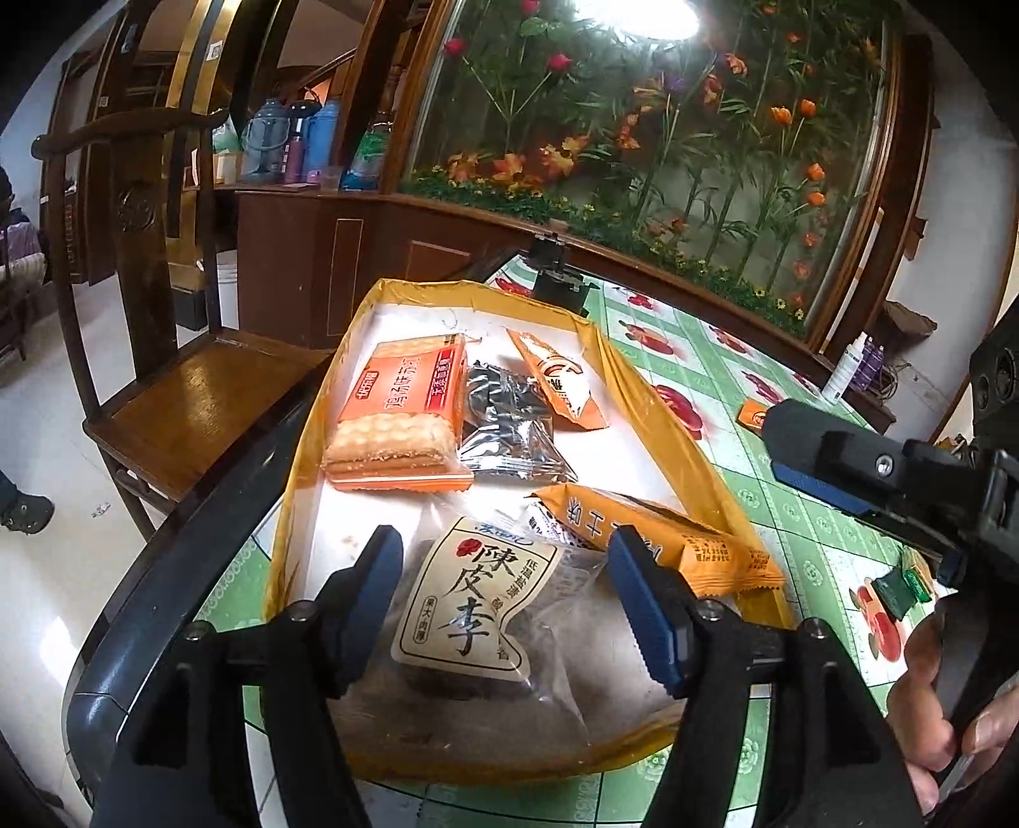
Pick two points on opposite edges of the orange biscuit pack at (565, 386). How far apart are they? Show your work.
Physical size: about 7.9 cm
Edge pixels: (536, 337), (592, 429)
Size in the image = sqrt((592 - 536)^2 + (429 - 337)^2) = 108 px
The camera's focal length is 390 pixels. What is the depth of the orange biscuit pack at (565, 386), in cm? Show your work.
Distance = focal length * physical size / size in the image = 390 * 7.9 / 108 = 28.5 cm
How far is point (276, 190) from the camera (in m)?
1.049
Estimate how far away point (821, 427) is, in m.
0.081
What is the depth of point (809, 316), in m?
1.230
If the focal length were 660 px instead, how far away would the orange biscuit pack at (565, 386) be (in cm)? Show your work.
Distance = focal length * physical size / size in the image = 660 * 7.9 / 108 = 48.3 cm
